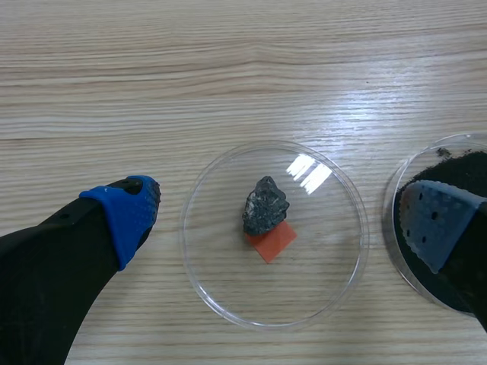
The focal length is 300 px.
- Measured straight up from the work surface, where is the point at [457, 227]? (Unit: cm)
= 7.4
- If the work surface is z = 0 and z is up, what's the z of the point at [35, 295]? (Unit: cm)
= 9.1
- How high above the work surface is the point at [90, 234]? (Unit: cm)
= 7.6
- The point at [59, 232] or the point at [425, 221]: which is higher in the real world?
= point at [59, 232]
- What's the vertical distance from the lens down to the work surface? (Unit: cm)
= 15.7
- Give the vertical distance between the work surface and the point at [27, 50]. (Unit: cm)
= 0.0
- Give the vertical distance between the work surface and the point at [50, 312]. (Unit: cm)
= 8.7
